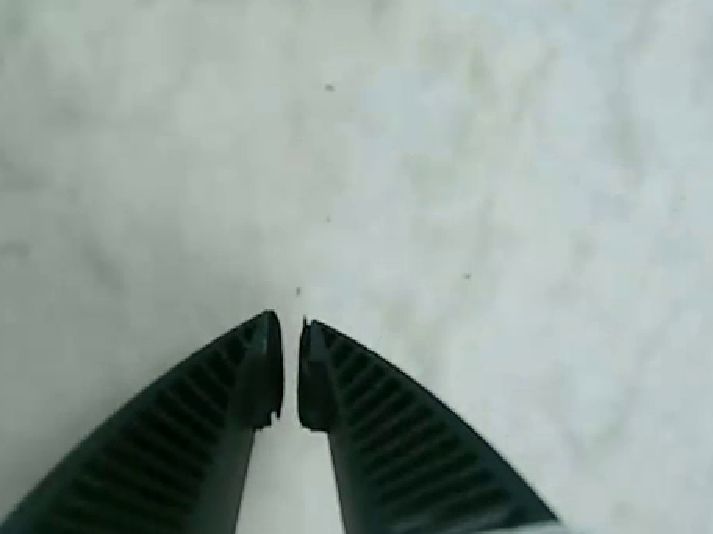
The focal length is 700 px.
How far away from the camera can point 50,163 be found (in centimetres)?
16.7

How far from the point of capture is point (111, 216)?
170mm

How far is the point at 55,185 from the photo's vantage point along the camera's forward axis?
0.548 feet

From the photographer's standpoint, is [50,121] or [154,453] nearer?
[154,453]

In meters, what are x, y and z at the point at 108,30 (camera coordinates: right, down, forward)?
(-0.061, -0.059, 0.173)

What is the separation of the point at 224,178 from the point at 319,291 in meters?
0.038

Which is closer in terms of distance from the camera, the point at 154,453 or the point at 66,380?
the point at 154,453

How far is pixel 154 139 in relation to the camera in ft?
0.573

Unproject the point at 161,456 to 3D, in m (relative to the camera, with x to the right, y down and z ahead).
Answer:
(-0.028, 0.027, 0.100)

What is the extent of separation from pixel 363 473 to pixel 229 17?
0.131 metres

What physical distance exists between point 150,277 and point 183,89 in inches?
1.90

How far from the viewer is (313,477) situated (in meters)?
0.176

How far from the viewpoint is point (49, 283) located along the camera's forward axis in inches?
6.48

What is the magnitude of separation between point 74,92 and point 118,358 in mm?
65

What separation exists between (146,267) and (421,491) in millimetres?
103

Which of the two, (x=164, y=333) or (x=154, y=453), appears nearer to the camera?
(x=154, y=453)

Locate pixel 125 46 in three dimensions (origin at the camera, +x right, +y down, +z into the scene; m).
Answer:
(-0.057, -0.055, 0.174)

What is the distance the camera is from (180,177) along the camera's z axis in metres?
0.176

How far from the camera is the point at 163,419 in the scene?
0.106 m

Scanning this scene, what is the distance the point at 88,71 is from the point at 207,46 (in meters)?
0.030

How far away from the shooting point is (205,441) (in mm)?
104
